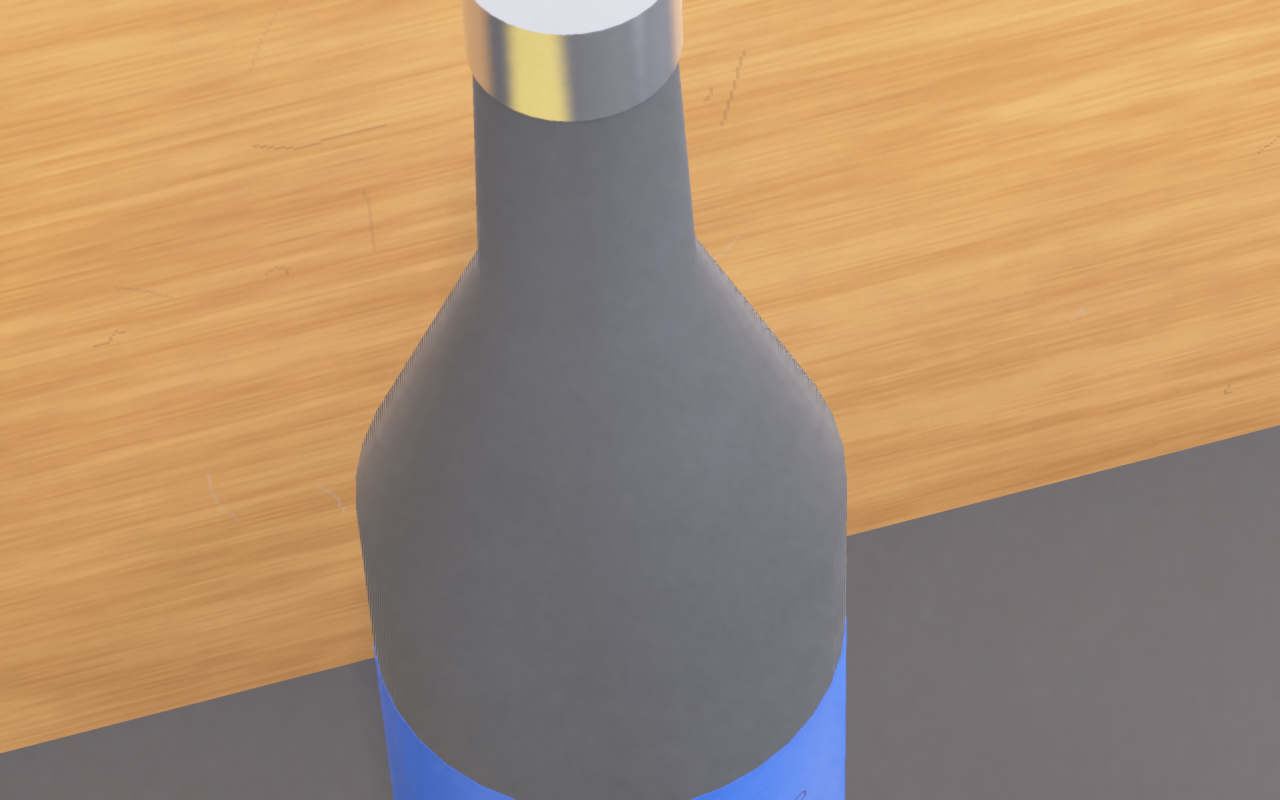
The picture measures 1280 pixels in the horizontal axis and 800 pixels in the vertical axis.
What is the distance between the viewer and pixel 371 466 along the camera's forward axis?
683mm

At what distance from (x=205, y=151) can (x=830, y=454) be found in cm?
14.6

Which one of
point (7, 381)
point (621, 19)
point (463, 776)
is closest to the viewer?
point (621, 19)

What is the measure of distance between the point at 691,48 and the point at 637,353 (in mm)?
157

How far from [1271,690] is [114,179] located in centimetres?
26.3

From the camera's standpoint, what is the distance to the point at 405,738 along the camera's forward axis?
709 millimetres

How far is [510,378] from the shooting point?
64.5 cm

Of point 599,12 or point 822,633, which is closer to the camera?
point 599,12

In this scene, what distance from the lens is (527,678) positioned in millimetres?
668

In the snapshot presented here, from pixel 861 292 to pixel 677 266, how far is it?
8.68 inches

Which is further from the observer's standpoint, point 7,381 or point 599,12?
point 7,381

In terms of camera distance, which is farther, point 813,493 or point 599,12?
point 813,493

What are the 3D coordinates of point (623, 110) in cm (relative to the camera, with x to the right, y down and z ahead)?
(-0.2, -3.9, 60.4)

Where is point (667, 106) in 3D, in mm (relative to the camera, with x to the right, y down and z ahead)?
(4, -40, 613)

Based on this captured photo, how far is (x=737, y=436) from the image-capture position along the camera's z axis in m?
0.657

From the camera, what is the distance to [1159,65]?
32.62 inches

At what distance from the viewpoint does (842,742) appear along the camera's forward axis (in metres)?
0.733

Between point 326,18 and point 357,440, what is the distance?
0.114 m

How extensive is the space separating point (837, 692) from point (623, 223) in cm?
12.2

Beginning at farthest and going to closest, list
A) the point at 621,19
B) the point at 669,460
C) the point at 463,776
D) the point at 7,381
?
the point at 7,381
the point at 463,776
the point at 669,460
the point at 621,19

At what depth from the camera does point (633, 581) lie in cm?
65.8

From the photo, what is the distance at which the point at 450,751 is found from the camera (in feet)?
2.282

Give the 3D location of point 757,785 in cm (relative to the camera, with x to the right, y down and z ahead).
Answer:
(1.8, 6.1, 70.1)
